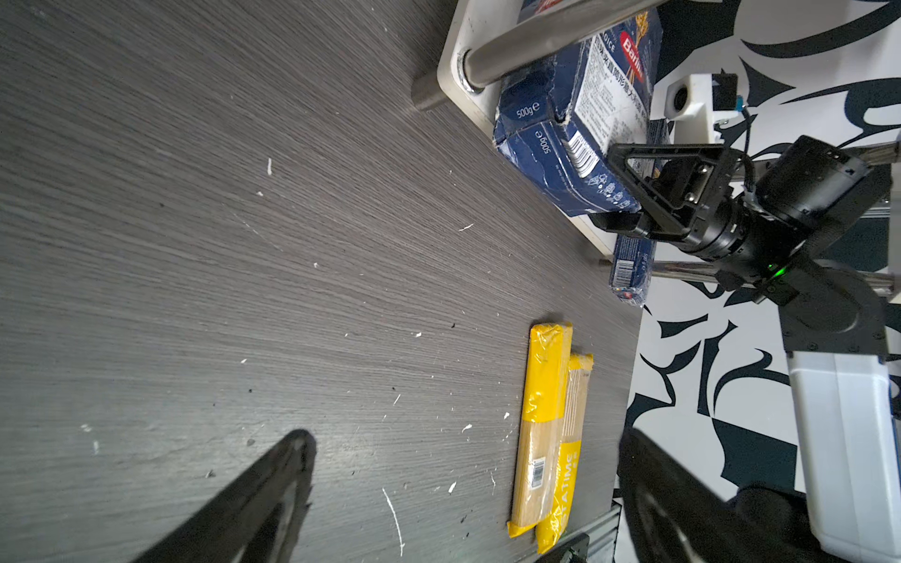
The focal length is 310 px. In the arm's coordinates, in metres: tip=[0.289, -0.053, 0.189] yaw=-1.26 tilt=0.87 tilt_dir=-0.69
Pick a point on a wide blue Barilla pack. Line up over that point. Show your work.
Wide blue Barilla pack: at (566, 146)
Going straight down, the gripper lands at: (281, 341)
Gap right in the image ≈ 0.138 m
Gap up in the image ≈ 0.124 m
Image right, in the arm's axes = (cos(yaw), sin(yaw)) = (cos(-1.26), sin(-1.26)) = (0.306, -0.952)
Image up, in the arm's axes = (-sin(yaw), cos(yaw)) = (0.952, 0.306)
Move = gap right × image right + gap up × image up = 0.138 × (0.306, -0.952) + 0.124 × (0.952, 0.306) = (0.160, -0.093) m
Goal = tip + move = (0.289, -0.053) + (0.160, -0.093) = (0.449, -0.146) m
Distance to move = √(0.160² + (-0.093)²) = 0.185 m
Already lined up (within 0.02 m)? 0.185 ≥ 0.02, so no
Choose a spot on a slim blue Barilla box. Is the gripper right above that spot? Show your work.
Slim blue Barilla box: at (632, 273)
Going straight down, the gripper lands at: (281, 341)
Gap right in the image ≈ 0.428 m
Gap up in the image ≈ 0.031 m
Image right, in the arm's axes = (cos(yaw), sin(yaw)) = (cos(-1.26), sin(-1.26)) = (0.306, -0.952)
Image up, in the arm's axes = (-sin(yaw), cos(yaw)) = (0.952, 0.306)
Move = gap right × image right + gap up × image up = 0.428 × (0.306, -0.952) + 0.031 × (0.952, 0.306) = (0.160, -0.398) m
Goal = tip + move = (0.289, -0.053) + (0.160, -0.398) = (0.449, -0.451) m
Distance to move = √(0.160² + (-0.398)²) = 0.429 m
Lined up (within 0.02 m)? 0.429 ≥ 0.02, so no
